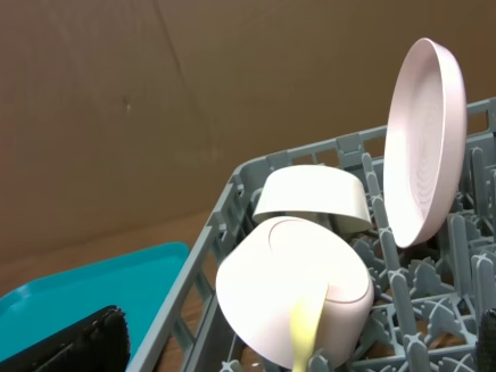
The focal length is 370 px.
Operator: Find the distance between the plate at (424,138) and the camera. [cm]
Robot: 35.5
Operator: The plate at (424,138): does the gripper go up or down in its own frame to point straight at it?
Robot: down
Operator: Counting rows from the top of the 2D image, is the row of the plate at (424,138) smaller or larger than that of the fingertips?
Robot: smaller
